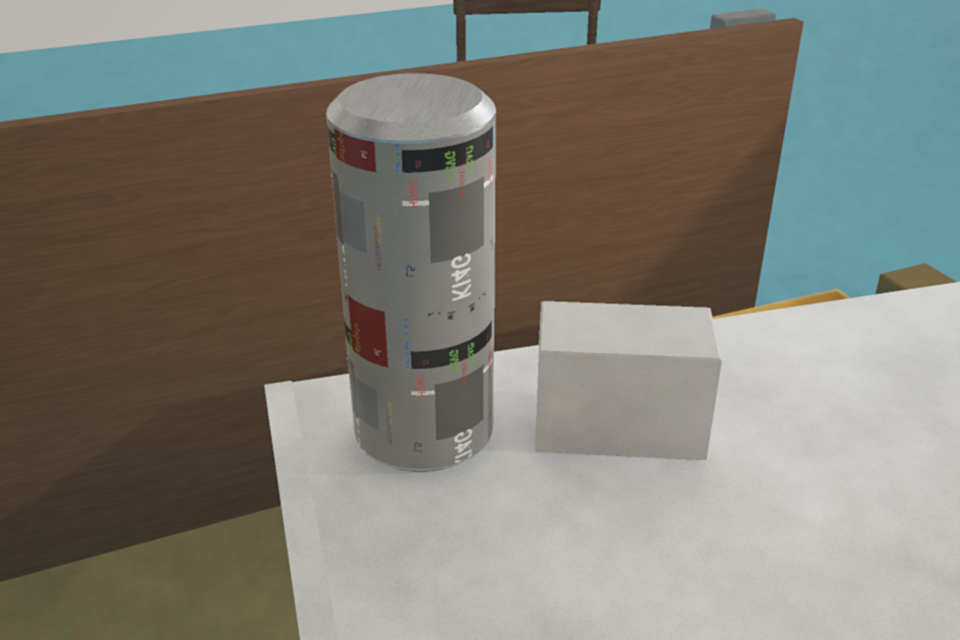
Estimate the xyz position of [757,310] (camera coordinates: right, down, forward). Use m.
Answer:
(0.334, -0.011, 1.192)

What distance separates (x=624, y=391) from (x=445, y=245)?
90 mm

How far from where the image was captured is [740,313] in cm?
118.4

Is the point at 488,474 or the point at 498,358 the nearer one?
the point at 488,474

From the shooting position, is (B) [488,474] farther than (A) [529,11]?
No

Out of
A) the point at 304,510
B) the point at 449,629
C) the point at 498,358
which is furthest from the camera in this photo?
the point at 498,358

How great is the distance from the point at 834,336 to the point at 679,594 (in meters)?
0.176

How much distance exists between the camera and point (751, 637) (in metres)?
0.298

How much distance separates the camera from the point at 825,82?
4.208 metres

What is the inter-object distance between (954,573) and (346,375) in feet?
0.776

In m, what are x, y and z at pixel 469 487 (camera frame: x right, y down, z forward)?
(-0.004, 0.060, 0.355)

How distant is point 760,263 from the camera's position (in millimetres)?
1483

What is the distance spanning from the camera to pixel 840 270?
2.826 m

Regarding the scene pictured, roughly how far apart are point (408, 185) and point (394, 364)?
0.066 m

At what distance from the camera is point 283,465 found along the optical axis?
0.364 m

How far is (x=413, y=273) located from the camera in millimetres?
313

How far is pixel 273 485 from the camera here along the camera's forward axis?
132.8cm
